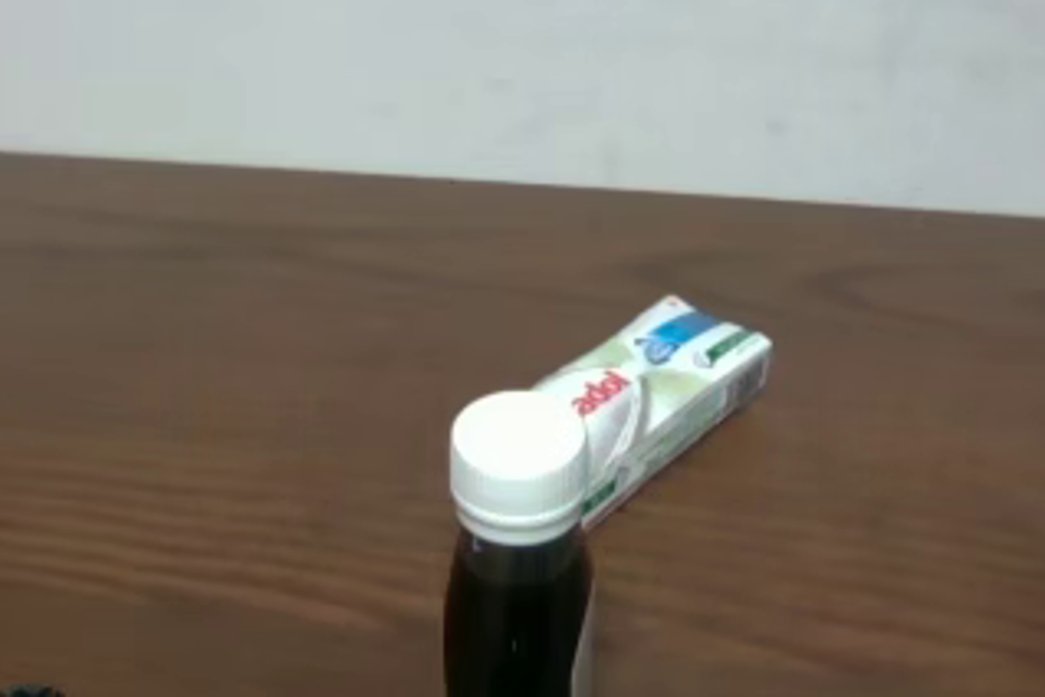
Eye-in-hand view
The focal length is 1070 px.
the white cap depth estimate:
231 millimetres
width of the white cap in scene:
29 millimetres
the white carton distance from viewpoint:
406 millimetres
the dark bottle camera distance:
234 millimetres
